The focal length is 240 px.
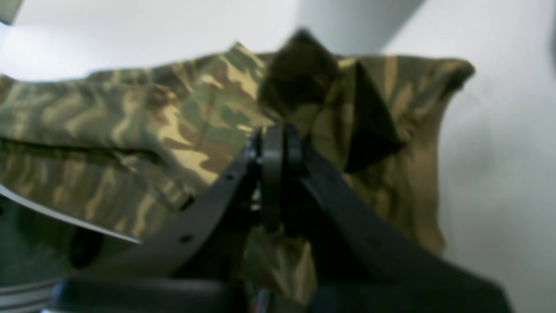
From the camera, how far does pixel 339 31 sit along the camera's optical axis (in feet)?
0.73

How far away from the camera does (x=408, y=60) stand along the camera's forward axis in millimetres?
184

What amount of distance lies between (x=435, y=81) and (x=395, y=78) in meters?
0.03

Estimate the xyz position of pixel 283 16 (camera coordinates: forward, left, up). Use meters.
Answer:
(0.244, -0.004, 0.144)

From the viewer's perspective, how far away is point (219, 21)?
269mm

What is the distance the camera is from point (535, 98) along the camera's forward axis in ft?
0.56

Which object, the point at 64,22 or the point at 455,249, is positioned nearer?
the point at 455,249

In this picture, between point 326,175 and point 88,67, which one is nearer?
point 326,175

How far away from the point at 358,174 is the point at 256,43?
6.69 inches

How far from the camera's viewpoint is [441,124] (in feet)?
0.59

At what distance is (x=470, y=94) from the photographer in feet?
0.60

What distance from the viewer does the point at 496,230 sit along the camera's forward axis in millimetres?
168

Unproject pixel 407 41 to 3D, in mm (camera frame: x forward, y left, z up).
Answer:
(205, -111, 100)

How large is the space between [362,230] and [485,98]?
19.3cm

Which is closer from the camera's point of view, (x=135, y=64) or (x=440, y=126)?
(x=440, y=126)

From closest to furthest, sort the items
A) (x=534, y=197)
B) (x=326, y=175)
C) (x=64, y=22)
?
(x=326, y=175) < (x=534, y=197) < (x=64, y=22)

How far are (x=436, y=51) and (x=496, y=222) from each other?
14.1 centimetres

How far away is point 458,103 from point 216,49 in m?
0.24

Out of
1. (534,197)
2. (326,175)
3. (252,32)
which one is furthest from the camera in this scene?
(252,32)

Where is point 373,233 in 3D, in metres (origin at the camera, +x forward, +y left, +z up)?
(0.061, -0.024, -0.020)

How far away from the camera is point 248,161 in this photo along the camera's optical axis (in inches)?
3.67

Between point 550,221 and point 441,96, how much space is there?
4.41 inches

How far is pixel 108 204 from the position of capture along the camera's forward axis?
0.807ft
